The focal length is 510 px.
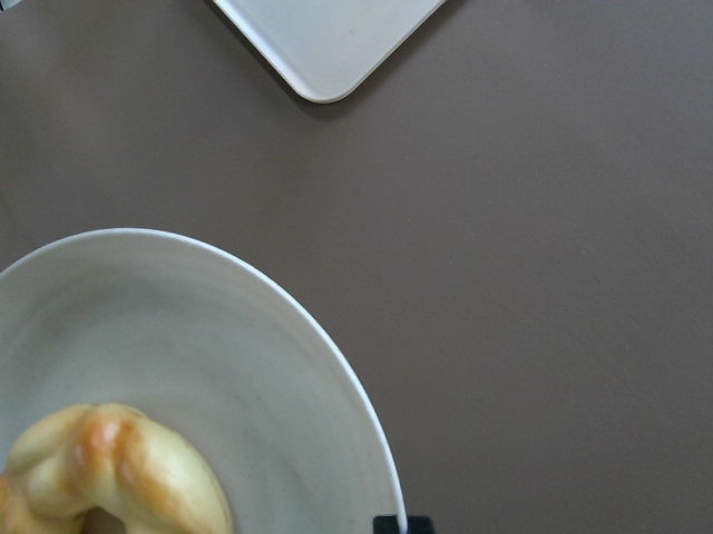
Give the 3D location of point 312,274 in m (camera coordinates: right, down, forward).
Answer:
(-0.036, 0.007, 0.409)

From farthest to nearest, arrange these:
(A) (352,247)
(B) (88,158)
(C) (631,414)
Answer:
(B) (88,158) → (A) (352,247) → (C) (631,414)

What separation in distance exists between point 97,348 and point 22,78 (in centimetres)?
45.0

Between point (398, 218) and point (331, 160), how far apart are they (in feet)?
0.24

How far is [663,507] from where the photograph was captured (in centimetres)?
32.5

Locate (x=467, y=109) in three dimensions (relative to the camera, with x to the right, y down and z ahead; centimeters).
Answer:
(8.3, -11.8, 39.0)

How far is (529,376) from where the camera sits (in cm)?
35.6

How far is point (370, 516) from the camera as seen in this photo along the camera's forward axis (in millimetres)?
169

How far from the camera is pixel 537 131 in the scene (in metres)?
0.37

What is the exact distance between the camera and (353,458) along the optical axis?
172 millimetres

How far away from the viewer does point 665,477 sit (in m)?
0.33

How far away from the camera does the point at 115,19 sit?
1.620 feet

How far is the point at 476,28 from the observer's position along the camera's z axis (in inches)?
15.60

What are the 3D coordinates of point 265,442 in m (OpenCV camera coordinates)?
(-0.034, 0.066, 0.191)

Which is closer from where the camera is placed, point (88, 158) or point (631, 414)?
point (631, 414)

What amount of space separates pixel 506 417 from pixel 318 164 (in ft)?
0.79

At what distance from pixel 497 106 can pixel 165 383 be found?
0.30 m

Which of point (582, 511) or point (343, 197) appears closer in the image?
point (582, 511)

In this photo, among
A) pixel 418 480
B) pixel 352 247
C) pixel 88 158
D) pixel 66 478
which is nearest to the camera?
pixel 66 478

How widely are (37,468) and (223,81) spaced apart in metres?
0.36

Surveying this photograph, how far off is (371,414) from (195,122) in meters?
0.37

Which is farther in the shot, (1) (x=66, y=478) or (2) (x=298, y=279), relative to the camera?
(2) (x=298, y=279)

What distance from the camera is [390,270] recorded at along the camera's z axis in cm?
39.2
